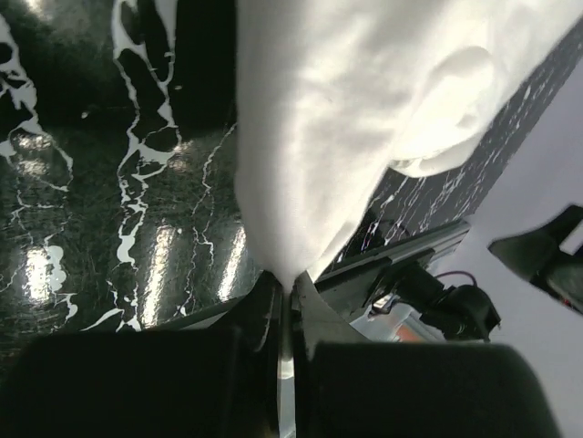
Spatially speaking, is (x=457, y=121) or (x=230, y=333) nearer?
(x=230, y=333)

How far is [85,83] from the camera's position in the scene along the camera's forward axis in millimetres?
131

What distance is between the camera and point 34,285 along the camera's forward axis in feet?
0.542

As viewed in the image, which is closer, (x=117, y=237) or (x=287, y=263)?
(x=287, y=263)

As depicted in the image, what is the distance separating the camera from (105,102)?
0.139m

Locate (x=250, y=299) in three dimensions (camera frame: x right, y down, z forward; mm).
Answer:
(-12, 21, 97)

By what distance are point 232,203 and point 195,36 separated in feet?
0.335

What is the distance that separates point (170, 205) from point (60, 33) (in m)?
0.093

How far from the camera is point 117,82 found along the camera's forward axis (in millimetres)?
138

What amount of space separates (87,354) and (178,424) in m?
0.011

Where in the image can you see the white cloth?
(345, 109)

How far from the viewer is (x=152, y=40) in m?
0.137

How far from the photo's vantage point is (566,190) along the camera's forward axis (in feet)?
2.235

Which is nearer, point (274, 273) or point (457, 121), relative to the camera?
point (274, 273)

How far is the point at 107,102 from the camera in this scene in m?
0.140

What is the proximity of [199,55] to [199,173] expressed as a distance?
61mm

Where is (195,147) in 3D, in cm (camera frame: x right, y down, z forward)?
(-5.0, -3.8, 18.0)

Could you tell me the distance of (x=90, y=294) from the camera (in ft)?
0.624
